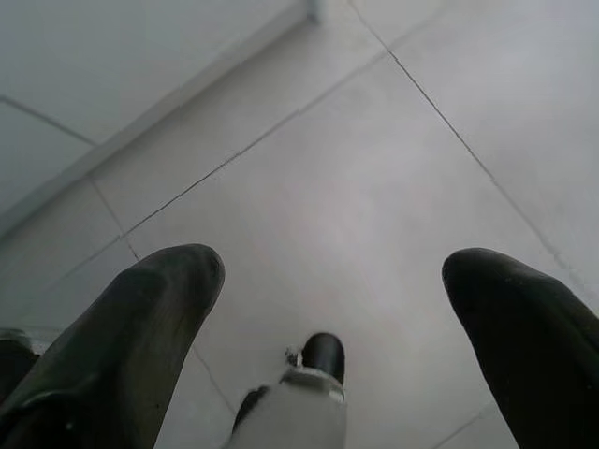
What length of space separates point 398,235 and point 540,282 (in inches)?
21.70

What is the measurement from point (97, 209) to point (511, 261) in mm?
750

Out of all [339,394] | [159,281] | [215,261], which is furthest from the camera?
[339,394]

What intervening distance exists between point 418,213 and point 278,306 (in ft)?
0.90

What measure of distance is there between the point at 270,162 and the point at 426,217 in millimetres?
274

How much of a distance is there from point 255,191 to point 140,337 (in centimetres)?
59.9

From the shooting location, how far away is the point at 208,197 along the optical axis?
66.6cm

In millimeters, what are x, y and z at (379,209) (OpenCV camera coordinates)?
(130, -18, 620)

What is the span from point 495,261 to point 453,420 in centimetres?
61.0

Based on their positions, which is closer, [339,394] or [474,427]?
[339,394]

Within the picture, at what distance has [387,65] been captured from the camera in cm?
63.5

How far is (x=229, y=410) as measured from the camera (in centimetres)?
62.0

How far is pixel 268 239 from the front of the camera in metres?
0.64

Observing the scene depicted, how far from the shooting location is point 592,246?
0.57 meters

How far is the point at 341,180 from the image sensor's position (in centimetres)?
63.3

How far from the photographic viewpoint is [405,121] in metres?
0.62

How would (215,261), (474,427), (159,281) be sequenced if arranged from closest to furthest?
1. (159,281)
2. (215,261)
3. (474,427)

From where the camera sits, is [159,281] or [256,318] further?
[256,318]

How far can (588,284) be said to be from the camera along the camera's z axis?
1.882 ft

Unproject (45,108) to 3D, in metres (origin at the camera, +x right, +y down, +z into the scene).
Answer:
(-0.324, -0.143, 0.480)

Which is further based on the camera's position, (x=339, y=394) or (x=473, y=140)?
(x=473, y=140)

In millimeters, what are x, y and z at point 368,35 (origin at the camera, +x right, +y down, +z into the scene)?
(117, -316, 643)

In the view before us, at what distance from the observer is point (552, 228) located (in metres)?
0.58
